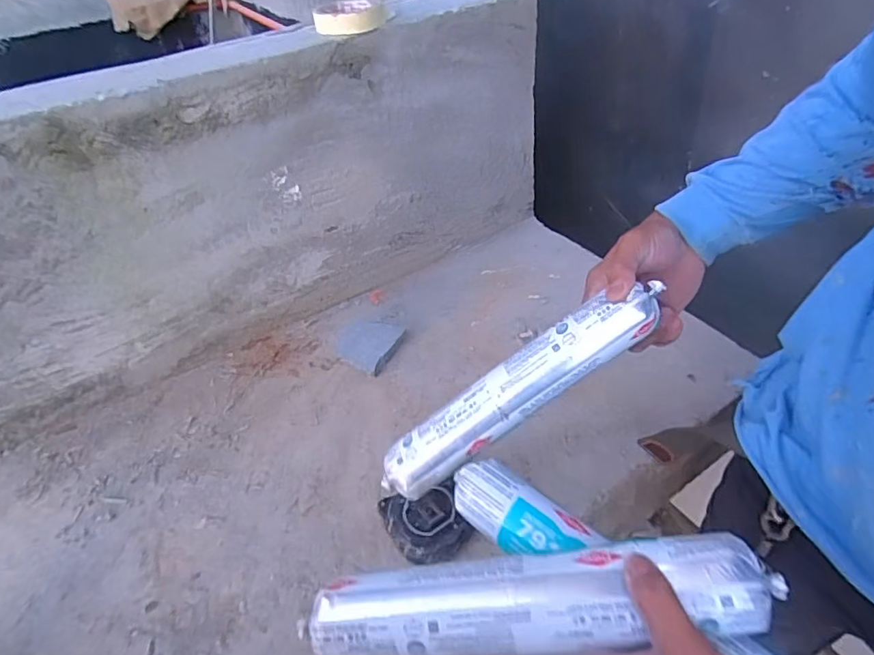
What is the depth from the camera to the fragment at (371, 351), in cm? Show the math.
Edges: (337, 342), (402, 342)
Actual span parallel to the image plane ≈ 9.4 cm
Span in the image = 402 - 337 = 65 px
Focal length ≈ 540 px
Distance from the camera = focal length · actual span / span in the image = 540 · 9.4 / 65 = 78.1 cm
